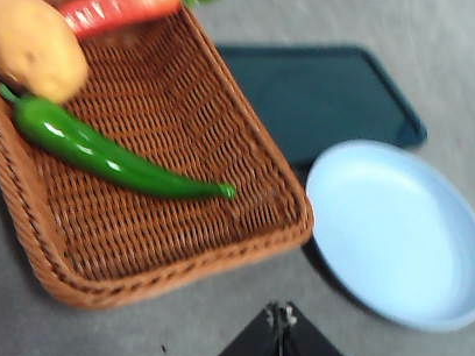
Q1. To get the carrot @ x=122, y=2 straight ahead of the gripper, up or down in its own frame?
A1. Up.

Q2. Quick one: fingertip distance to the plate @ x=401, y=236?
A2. 38.4 centimetres.

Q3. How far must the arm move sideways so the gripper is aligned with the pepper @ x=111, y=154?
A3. 12.0 centimetres to the left.

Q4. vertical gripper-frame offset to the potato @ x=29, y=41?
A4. 5.5 centimetres up.

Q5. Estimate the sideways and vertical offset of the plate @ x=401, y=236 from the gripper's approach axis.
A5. 11.3 centimetres to the right; 12.4 centimetres down.

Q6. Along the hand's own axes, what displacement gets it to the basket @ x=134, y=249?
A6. 10.3 centimetres to the left; 8.2 centimetres down; 22.5 centimetres forward.

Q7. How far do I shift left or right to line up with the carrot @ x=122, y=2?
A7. 12.7 centimetres to the left.

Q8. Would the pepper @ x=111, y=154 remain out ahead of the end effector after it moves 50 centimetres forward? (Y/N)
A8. N.

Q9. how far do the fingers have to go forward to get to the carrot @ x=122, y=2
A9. 34.3 centimetres.

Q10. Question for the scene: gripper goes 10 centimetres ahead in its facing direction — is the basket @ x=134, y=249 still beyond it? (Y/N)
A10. Y.

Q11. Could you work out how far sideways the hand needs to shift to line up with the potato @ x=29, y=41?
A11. 17.1 centimetres to the left.

